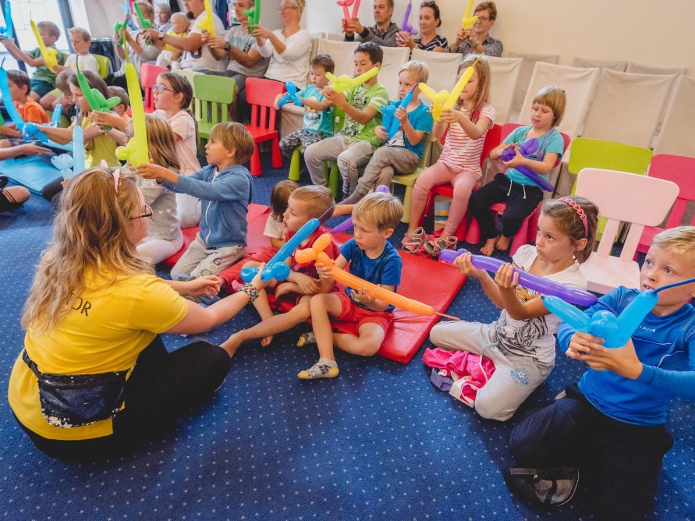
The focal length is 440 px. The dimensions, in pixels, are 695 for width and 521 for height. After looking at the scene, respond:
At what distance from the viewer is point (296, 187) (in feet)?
7.63

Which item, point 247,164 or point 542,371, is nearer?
point 542,371

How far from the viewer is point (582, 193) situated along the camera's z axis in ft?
7.67

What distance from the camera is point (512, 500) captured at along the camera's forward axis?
4.72 ft

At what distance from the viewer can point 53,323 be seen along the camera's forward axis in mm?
1260

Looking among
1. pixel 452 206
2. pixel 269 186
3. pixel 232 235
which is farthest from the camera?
pixel 269 186

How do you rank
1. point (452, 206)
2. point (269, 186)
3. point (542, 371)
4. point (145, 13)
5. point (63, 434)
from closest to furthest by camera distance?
point (63, 434) < point (542, 371) < point (452, 206) < point (269, 186) < point (145, 13)

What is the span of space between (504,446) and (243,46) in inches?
180

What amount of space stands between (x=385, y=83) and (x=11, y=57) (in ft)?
17.6

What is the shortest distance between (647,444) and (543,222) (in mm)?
781

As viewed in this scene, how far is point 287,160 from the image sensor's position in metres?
4.55

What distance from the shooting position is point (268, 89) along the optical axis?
4.14 meters

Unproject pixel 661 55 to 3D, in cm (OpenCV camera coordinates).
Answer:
(287, -187, 395)

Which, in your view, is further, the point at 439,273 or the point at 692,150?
the point at 692,150

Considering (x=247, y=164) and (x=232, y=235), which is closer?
(x=232, y=235)

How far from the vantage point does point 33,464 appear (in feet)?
4.91

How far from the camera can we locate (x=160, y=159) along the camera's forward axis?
7.89 ft

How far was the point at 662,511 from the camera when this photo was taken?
1430 millimetres

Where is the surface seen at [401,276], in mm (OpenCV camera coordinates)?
(318, 94, 2577)

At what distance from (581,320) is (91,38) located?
6.64m

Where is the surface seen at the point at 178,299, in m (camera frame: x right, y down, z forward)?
(-0.52, 0.12, 1.39)

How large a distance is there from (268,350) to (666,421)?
1.68m

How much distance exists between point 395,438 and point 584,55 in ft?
14.1
